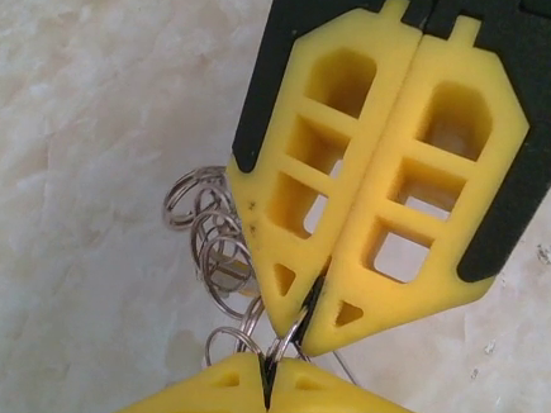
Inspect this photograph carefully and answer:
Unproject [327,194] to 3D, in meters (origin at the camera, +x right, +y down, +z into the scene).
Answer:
(0.009, -0.002, 0.088)

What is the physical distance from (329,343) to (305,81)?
0.159 feet

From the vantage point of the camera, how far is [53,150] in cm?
37.1

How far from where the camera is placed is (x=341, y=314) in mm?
94

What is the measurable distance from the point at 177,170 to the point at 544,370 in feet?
0.808

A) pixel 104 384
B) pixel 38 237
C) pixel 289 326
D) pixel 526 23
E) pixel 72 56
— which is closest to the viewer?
pixel 526 23

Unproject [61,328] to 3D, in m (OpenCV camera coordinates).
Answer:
(-0.136, 0.078, 0.313)

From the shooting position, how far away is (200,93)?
36.5 cm

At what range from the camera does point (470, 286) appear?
0.081 meters

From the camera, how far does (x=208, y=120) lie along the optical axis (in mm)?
354

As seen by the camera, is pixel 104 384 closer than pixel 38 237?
Yes

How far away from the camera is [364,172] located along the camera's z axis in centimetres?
8.5

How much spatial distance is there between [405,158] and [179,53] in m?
0.336

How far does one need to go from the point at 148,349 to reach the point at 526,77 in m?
0.273

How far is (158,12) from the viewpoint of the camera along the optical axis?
0.406m

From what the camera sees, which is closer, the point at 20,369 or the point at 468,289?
the point at 468,289

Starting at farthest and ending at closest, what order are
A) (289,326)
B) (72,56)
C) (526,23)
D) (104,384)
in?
1. (72,56)
2. (104,384)
3. (289,326)
4. (526,23)

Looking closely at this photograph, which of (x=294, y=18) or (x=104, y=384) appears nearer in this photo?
(x=294, y=18)

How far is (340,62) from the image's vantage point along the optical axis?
3.37 inches

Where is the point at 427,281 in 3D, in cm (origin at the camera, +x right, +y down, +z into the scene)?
(2.5, 1.3, 8.3)

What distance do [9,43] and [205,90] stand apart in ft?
0.657

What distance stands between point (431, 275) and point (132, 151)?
306 mm

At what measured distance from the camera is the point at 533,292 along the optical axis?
0.881ft
